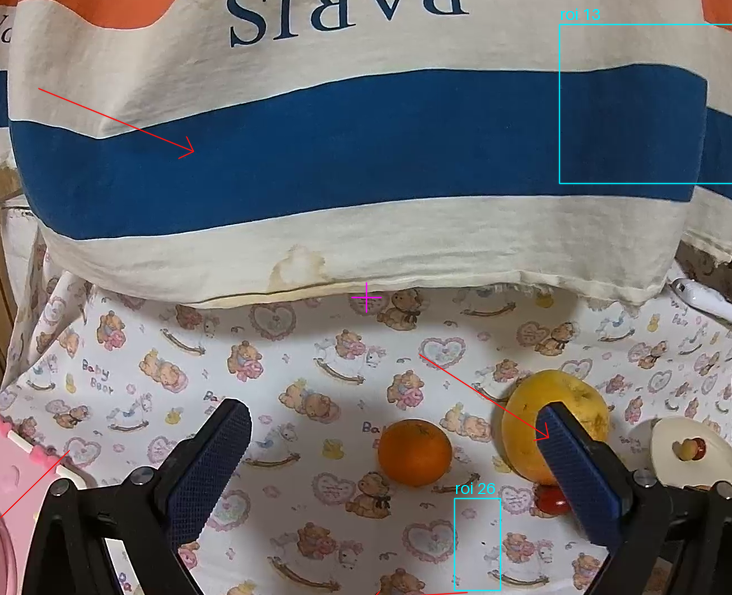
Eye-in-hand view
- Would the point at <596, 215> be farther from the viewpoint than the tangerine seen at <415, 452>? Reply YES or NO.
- NO
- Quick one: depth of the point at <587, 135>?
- 12.1 cm
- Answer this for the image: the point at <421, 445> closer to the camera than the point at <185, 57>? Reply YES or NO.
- NO
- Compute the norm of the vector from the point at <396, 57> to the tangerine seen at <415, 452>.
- 22.5 cm
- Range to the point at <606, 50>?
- 10.0 cm
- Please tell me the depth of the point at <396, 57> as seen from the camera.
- 13.6 cm
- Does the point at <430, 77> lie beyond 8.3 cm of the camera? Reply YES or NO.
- YES
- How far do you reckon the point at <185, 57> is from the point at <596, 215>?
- 21.2 cm
